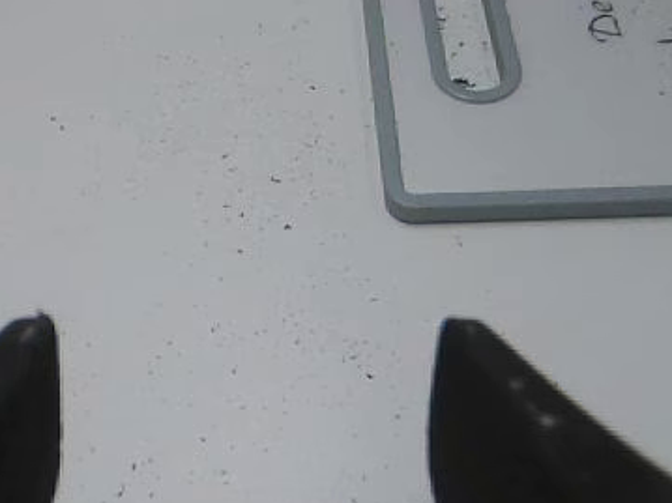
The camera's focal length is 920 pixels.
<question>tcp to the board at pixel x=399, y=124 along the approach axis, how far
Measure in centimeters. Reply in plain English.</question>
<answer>Along the gripper's pointing direction, the board at pixel x=399, y=124 lies ahead of the fingertips by 29.8 cm.</answer>
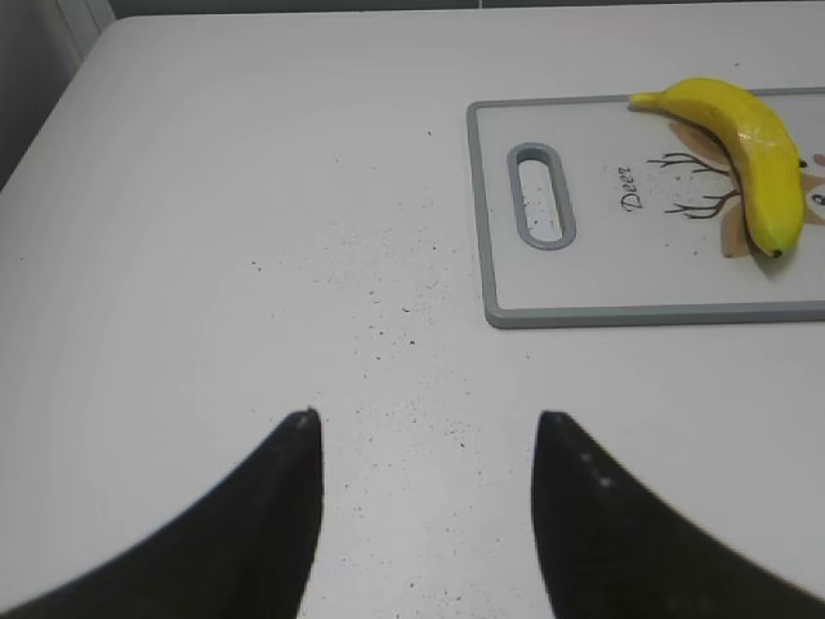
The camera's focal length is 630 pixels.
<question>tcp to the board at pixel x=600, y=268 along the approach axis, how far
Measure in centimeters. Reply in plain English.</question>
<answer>Along the gripper's pointing direction, the board at pixel x=600, y=268 lies ahead of the fingertips by 29.8 cm.</answer>
